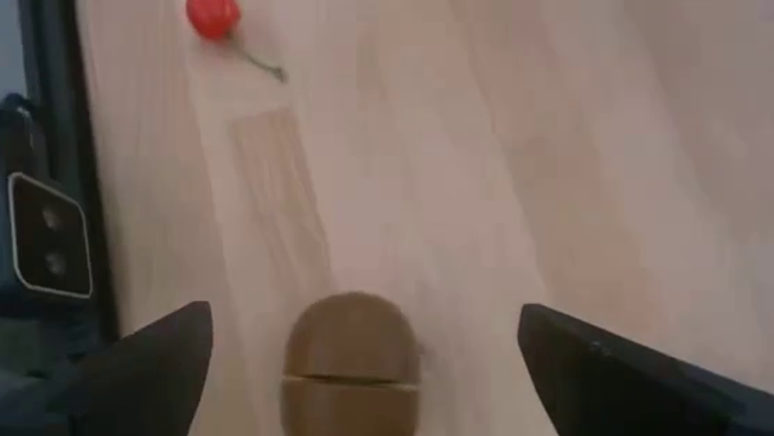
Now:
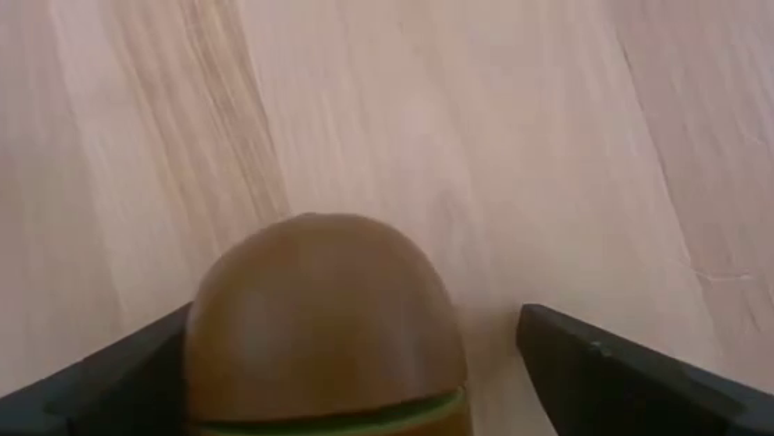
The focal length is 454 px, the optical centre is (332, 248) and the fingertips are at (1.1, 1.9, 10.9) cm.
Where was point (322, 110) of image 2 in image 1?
[357, 237]
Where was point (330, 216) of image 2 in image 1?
[360, 294]
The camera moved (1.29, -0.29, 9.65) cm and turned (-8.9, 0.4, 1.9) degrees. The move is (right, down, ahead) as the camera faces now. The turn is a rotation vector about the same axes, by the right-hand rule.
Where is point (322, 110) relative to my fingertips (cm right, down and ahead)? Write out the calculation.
In image 1: (357, 237)
Lens distortion: small
Corrected for the turn = (357, 237) rotated by (8.9, -0.4, -1.9) degrees = (353, 165)
Disparity in y = 165 - 110 = 55 px
Pixels from centre = 165 - 248 = -83 px
Depth = (focal length · move down - pixels from centre · move ahead) / disparity = (454 · (-0.29) - (-83) · 9.65) / 55 = (-131.66 - (-800.95)) / 55 = 669.29 / 55 = 12.2 cm
Right of the camera = (x - centre x) · depth / focal length = (322 - 332) · 12.2 / 454 = -0.3 cm
Down from the camera = (y - centre y) · depth / focal length = (110 - 248) · 12.2 / 454 = -3.7 cm
Offset = (right, down, depth) - fingertips = (-0.3, -3.7, 12.2) - (1.1, 1.9, 10.9) = (-1.4, -5.6, 1.3) cm
Between the fingers? no
